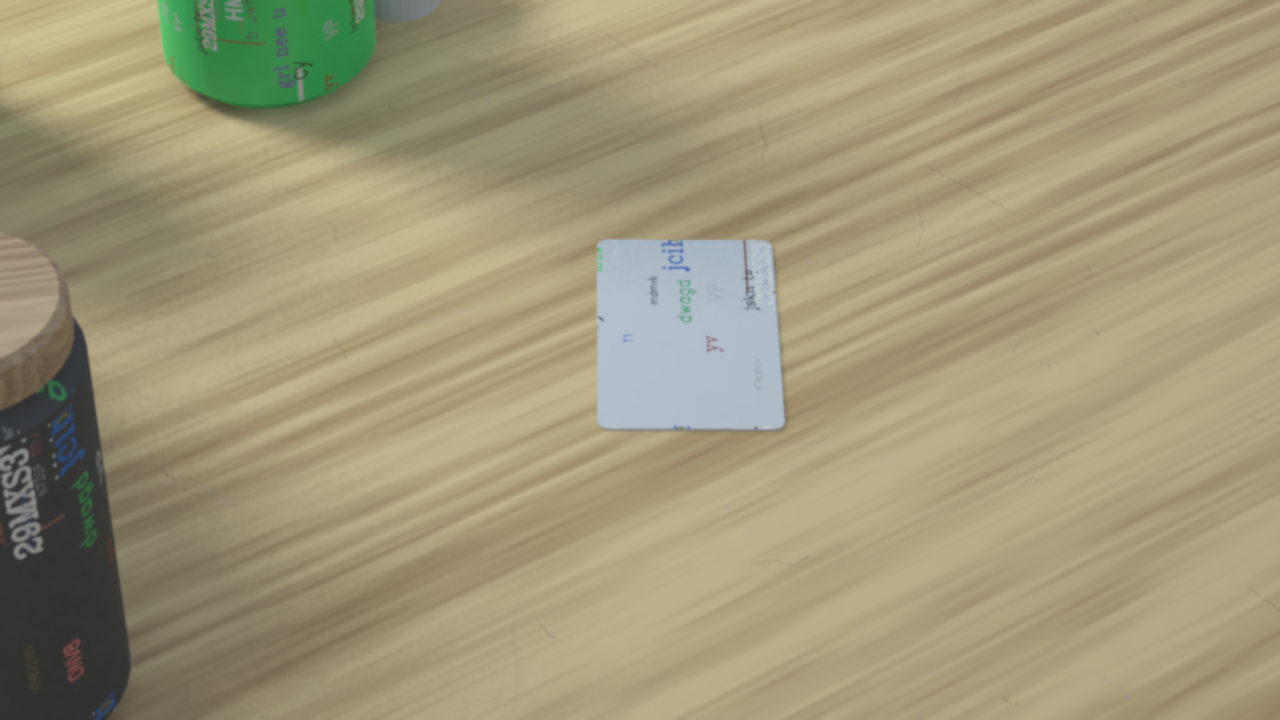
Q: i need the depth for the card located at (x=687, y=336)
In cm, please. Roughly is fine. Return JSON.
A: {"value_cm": 89}
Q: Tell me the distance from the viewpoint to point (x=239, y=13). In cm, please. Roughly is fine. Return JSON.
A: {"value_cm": 94}
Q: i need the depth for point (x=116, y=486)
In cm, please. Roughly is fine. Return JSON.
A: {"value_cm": 84}
